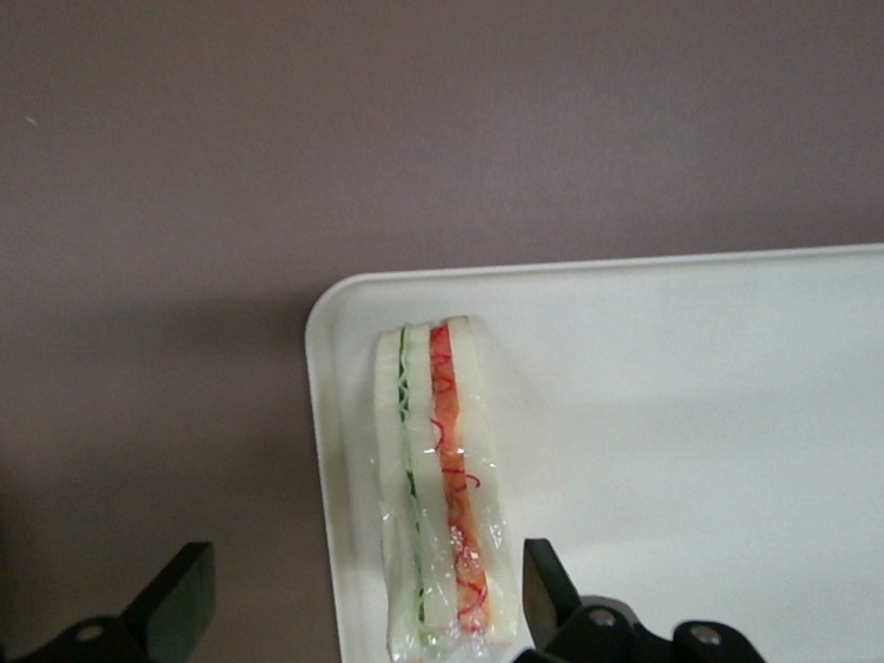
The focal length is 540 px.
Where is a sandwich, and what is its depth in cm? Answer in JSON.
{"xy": [439, 484], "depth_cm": 22.4}
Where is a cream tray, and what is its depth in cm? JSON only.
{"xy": [689, 415], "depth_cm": 29.1}
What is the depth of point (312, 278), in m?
0.276
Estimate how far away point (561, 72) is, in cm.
26.2
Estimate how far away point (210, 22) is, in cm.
25.5
